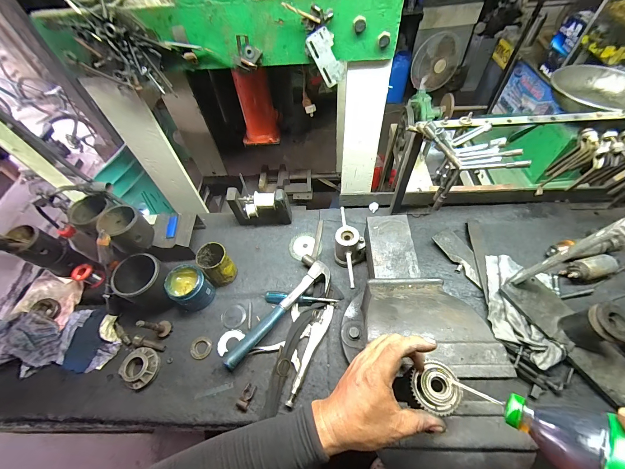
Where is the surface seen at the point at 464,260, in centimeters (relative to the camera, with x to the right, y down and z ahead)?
(41.6, 7.2, 74.3)

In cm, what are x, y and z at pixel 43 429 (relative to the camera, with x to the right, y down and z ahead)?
(-63.1, 45.6, 63.6)

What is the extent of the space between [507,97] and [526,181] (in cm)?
79.7

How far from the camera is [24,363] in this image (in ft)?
2.145

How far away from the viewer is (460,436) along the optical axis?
33.6cm

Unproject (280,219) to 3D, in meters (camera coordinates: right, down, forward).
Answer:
(-0.100, -0.046, 0.853)

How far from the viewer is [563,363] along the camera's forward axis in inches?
24.00

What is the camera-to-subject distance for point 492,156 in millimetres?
547

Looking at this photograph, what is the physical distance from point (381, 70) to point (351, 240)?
1.357ft

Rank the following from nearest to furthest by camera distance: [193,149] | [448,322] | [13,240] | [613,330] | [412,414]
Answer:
1. [412,414]
2. [448,322]
3. [613,330]
4. [13,240]
5. [193,149]

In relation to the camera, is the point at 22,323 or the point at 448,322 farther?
the point at 22,323

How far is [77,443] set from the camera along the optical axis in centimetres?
121.8

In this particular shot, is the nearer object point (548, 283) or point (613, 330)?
point (613, 330)

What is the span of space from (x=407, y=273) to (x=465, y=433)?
30.1 centimetres

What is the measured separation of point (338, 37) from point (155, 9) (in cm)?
36.9

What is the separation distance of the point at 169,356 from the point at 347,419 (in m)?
0.538

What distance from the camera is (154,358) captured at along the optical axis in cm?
65.1

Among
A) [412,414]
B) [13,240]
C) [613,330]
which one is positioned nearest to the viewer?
[412,414]

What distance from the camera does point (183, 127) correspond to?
3.585 ft

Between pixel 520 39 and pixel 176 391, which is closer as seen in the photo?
pixel 176 391

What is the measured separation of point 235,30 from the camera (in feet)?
1.858

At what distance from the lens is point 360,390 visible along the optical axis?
12.41 inches

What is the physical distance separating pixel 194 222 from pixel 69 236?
0.295 metres
